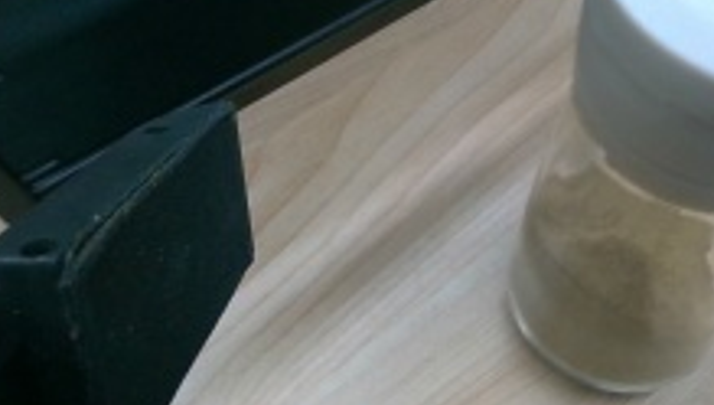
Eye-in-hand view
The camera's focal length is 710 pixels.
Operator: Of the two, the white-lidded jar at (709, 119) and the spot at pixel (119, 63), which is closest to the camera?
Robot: The white-lidded jar at (709, 119).
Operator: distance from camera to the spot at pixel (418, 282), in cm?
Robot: 21.3 cm.
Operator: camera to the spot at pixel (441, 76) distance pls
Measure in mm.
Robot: 260 mm.
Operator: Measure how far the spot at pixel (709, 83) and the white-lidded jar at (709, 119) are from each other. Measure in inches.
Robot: 0.3 in.
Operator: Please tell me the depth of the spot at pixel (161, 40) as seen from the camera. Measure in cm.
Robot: 26.6 cm.
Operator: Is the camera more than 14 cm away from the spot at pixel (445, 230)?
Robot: Yes.
